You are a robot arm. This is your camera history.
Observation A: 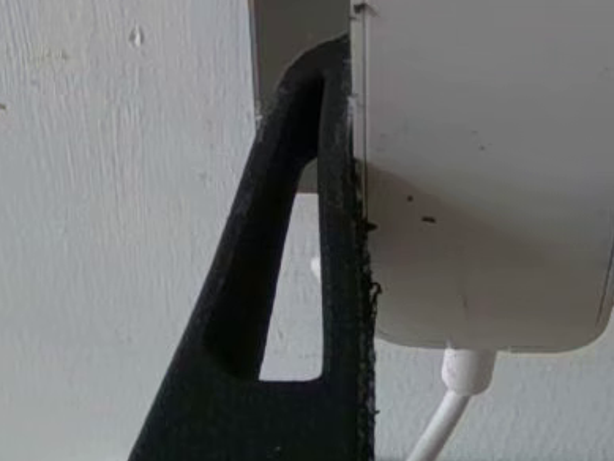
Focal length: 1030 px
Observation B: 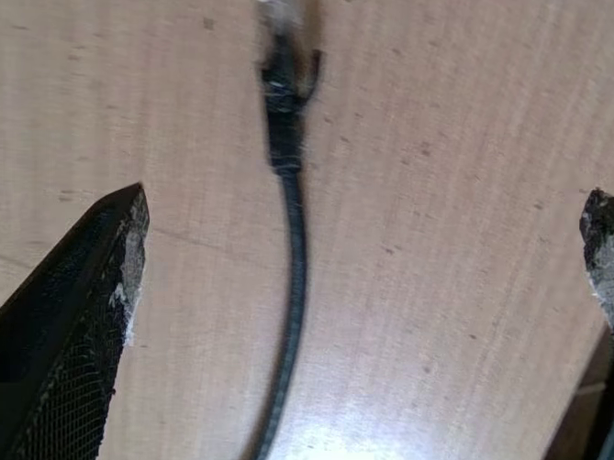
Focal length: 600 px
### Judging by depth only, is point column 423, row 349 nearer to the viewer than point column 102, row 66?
nope

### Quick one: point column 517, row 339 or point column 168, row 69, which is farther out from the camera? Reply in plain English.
That would be point column 517, row 339.

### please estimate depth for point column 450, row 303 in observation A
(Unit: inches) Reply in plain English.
4.7 inches from the camera.

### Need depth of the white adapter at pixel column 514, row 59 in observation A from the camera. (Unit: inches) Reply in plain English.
About 3.8 inches.

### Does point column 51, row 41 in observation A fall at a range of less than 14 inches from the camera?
yep

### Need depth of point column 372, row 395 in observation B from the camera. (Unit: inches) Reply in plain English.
Point column 372, row 395 in observation B sits about 8.1 inches away.

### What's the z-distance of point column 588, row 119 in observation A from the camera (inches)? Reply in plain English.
Somewhere near 4.0 inches.

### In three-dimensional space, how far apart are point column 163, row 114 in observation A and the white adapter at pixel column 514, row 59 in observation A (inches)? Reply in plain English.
Just about 3.6 inches.

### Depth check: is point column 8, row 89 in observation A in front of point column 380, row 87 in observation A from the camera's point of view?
nope

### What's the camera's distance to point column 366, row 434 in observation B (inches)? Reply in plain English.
Maybe 8.4 inches.

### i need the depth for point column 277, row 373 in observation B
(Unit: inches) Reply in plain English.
8.0 inches from the camera.

